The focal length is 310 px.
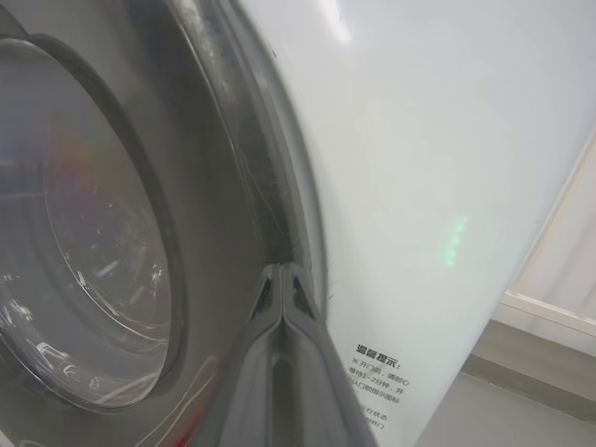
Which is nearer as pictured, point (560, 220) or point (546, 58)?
point (546, 58)

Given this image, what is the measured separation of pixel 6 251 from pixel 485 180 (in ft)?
1.324

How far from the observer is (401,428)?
0.565 ft

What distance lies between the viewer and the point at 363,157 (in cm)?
14.7

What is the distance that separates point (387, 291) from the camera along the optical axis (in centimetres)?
15.7

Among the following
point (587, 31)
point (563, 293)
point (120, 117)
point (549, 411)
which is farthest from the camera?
point (563, 293)

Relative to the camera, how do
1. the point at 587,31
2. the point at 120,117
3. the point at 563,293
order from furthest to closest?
the point at 563,293 → the point at 120,117 → the point at 587,31

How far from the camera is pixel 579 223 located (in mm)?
990

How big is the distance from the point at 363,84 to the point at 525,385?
3.686ft

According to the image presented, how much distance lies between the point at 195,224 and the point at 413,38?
0.120 m

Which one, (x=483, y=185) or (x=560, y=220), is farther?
(x=560, y=220)

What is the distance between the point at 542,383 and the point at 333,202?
3.675ft

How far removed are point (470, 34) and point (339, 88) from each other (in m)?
0.052

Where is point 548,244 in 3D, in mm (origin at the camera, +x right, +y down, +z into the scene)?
(794, 67, 1009)

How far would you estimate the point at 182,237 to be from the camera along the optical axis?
143mm

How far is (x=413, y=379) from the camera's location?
0.162m

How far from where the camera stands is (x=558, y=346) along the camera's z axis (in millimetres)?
1076

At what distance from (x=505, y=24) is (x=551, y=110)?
0.036m

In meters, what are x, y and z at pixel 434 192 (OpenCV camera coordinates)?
(0.060, -0.013, 0.140)

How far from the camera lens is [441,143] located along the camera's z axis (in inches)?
5.34

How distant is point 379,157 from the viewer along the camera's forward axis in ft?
0.476

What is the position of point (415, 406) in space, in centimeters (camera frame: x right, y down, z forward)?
(6.5, 10.2, 16.6)
